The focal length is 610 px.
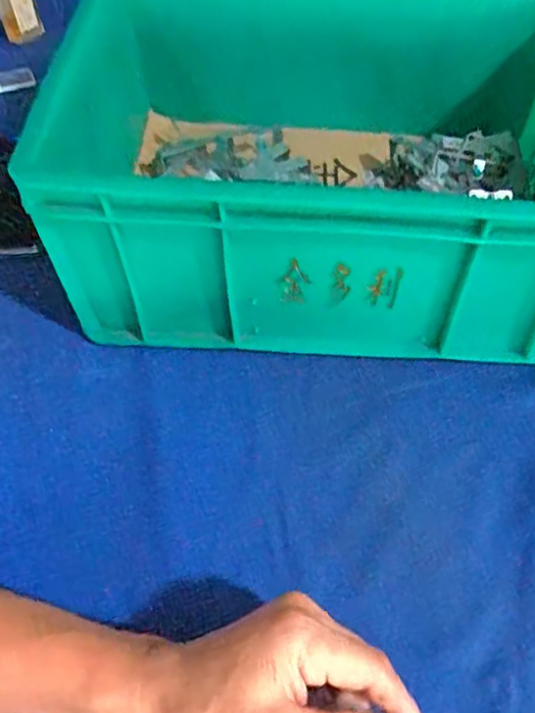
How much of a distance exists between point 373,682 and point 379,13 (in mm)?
527

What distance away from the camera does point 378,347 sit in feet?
1.526

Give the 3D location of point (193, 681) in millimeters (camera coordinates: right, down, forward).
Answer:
(-35, 151, 268)

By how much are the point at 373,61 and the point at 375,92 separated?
1.19 inches

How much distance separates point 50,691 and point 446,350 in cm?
34.4

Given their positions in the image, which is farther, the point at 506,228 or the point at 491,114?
the point at 491,114

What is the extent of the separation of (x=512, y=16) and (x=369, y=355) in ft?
1.056

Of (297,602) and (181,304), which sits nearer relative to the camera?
(297,602)

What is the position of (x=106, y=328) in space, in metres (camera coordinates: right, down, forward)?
(-0.117, -0.018, 0.468)

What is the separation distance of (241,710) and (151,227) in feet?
0.889

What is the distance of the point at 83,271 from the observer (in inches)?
16.66

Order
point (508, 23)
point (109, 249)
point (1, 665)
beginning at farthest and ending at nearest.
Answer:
point (508, 23) → point (109, 249) → point (1, 665)

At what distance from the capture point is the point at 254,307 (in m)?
0.445

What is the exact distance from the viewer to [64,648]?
0.934 ft

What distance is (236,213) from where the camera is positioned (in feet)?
1.222

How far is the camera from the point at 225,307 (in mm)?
448

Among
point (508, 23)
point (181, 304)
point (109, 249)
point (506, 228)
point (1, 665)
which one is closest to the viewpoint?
point (1, 665)

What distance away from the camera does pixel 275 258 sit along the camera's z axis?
40.6 centimetres

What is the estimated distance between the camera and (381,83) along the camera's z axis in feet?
1.994

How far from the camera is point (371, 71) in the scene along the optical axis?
598 mm

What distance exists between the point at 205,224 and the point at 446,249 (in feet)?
0.494

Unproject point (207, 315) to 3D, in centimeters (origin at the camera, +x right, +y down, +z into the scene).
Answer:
(-4.2, -2.8, 45.6)

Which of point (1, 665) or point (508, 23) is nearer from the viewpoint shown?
point (1, 665)
